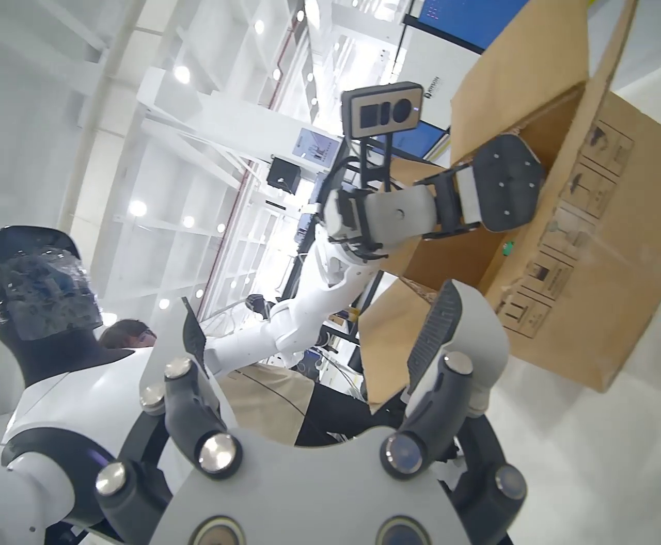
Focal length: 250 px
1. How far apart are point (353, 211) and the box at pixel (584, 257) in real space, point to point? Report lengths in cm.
19.9 centimetres
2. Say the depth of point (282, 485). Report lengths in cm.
5.4 centimetres
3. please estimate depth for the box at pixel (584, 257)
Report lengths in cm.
19.6 centimetres
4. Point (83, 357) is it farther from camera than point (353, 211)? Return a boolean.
true
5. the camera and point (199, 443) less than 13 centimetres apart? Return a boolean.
true
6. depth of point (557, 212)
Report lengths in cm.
18.9 centimetres
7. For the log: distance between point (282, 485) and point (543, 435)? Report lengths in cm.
35.8 centimetres
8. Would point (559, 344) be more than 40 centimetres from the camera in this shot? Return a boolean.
false
